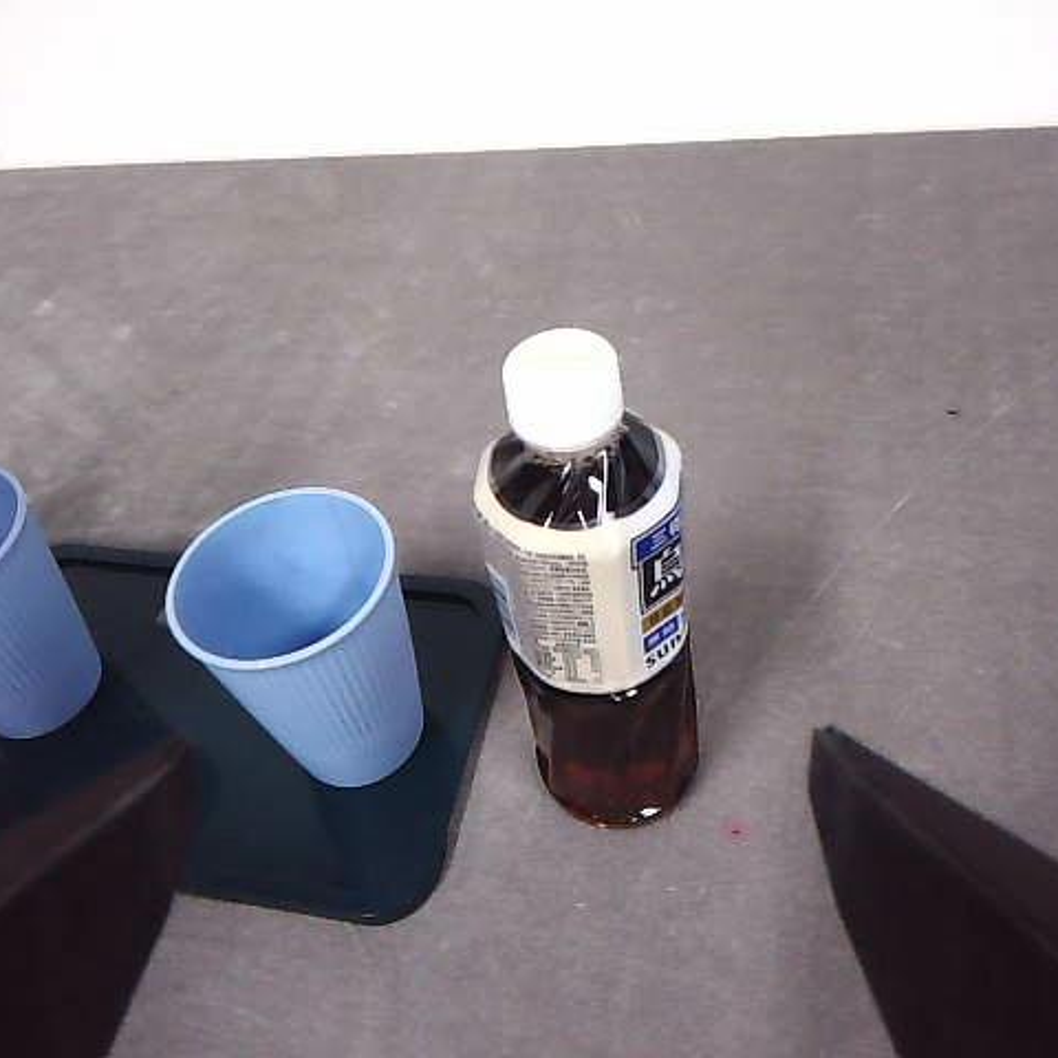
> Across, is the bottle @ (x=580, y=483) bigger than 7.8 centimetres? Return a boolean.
False
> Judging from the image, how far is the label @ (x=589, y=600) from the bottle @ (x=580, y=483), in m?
Around 0.036 metres, point to point.
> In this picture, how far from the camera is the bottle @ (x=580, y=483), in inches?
Approximately 10.4 inches.
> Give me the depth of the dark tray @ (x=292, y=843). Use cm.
It's about 39.6 centimetres away.
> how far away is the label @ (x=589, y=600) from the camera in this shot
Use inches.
I'd estimate 11.0 inches.
